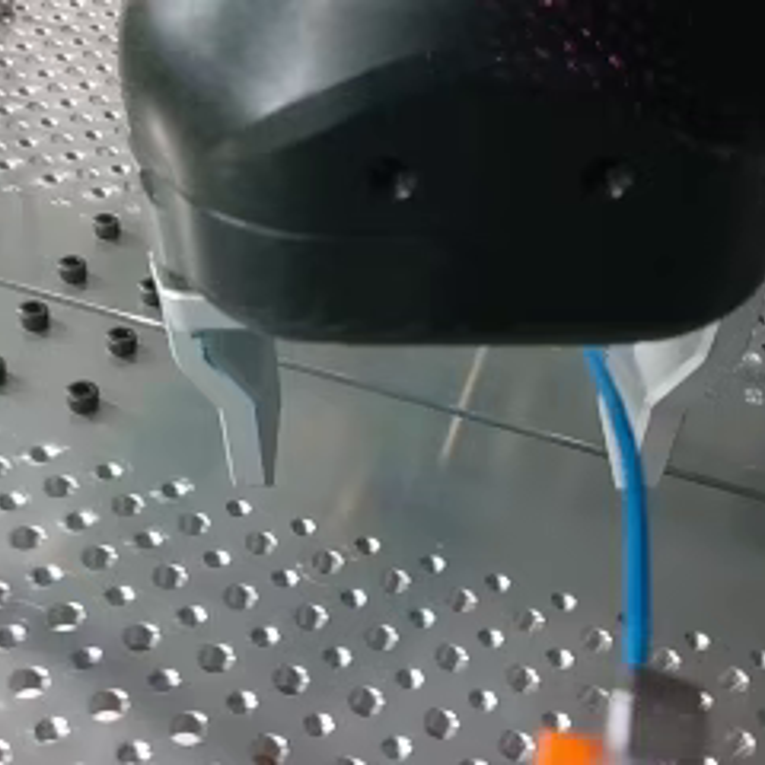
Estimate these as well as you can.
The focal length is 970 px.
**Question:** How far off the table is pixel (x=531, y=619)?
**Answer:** It's 0.0 centimeters up.

